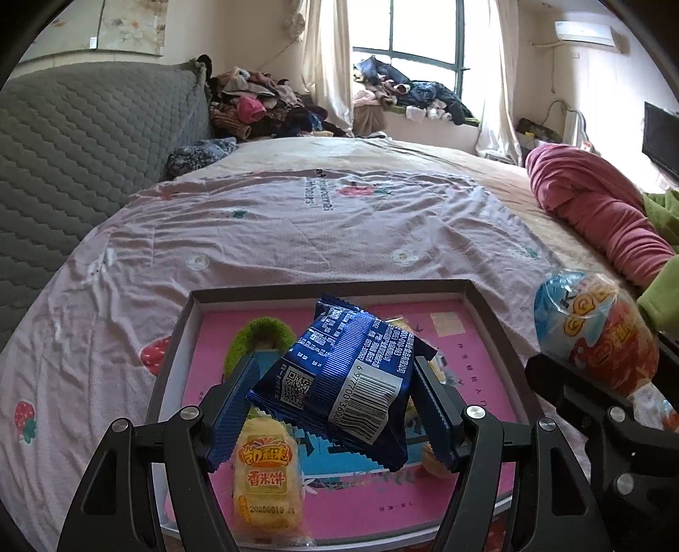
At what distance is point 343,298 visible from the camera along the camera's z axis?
26.7cm

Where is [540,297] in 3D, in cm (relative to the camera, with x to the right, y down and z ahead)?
(9.5, 0.3, 9.5)

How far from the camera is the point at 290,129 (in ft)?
4.56

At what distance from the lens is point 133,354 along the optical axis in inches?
8.30

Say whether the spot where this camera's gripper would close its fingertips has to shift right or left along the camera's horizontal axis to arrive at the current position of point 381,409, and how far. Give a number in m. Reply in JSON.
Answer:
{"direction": "right", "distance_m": 0.018}

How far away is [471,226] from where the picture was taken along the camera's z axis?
1.371ft

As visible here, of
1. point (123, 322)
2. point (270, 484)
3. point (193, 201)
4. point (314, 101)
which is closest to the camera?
point (270, 484)

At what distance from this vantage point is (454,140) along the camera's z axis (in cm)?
221.0

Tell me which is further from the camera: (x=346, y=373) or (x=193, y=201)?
(x=193, y=201)

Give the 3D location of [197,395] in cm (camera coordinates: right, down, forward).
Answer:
(-11.8, 9.0, 19.0)

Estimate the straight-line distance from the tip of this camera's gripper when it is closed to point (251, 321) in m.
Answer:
0.13

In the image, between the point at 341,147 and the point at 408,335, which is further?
the point at 341,147

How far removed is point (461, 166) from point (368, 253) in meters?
0.86

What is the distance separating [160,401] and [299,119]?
1714mm

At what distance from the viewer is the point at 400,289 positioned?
268mm

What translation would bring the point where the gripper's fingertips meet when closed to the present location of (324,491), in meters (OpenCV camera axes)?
(-0.007, 0.102, 0.011)

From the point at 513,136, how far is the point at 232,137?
246.5 centimetres

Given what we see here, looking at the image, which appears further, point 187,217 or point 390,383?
point 187,217

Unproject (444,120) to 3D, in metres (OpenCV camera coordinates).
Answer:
(1.094, -1.716, 2.075)

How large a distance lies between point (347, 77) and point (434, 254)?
2237 mm

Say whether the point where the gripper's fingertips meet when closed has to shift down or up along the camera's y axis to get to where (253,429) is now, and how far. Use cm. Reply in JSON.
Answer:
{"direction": "down", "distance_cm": 5.8}

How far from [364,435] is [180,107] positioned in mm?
1367

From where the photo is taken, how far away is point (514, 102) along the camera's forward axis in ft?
5.76

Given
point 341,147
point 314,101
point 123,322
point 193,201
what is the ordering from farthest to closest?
point 314,101 → point 341,147 → point 193,201 → point 123,322

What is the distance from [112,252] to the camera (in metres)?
0.34

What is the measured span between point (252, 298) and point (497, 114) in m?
2.86

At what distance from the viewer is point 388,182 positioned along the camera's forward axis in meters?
0.59
